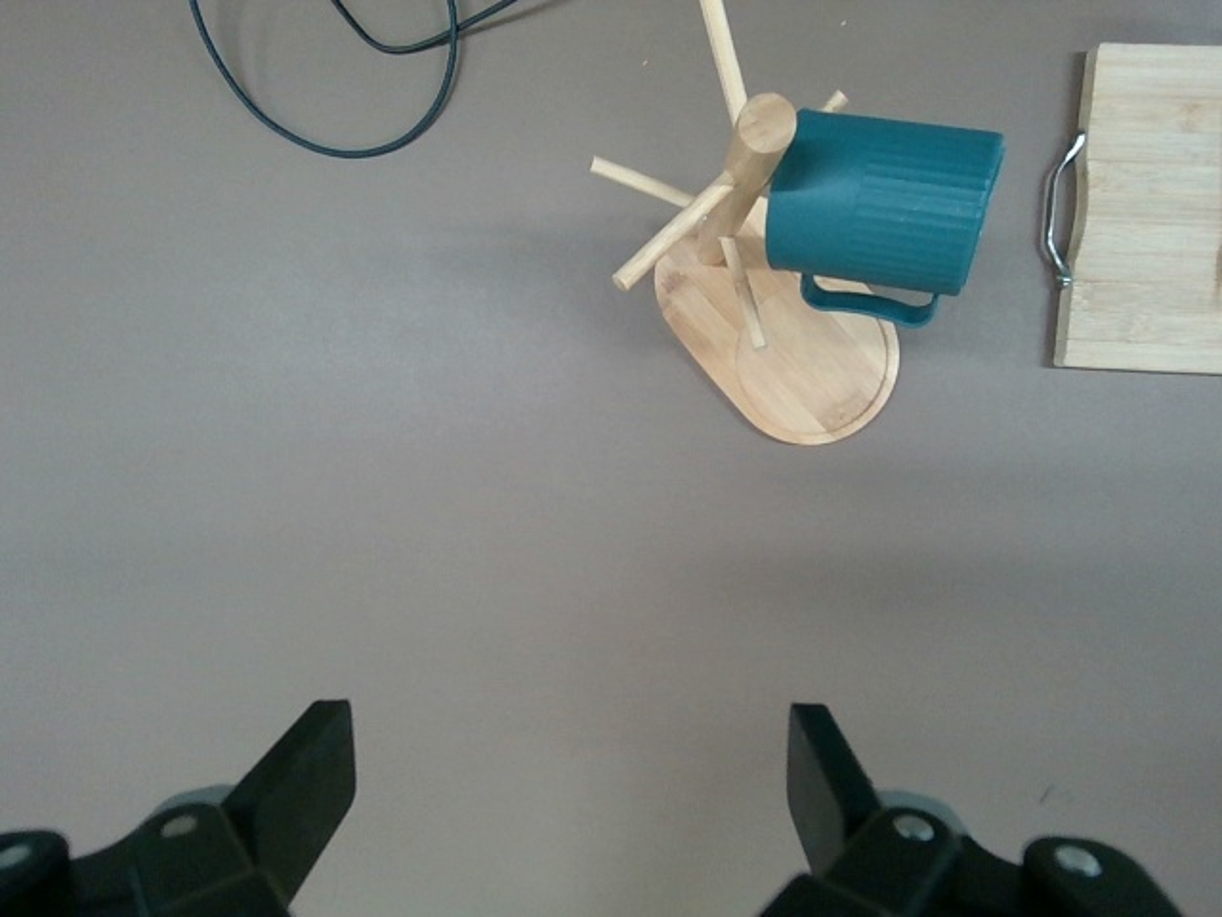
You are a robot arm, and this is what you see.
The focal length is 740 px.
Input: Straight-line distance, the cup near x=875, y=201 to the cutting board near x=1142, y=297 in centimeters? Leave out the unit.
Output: 36.1
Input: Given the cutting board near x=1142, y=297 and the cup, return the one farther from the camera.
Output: cutting board
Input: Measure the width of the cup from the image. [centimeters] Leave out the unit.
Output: 9.8
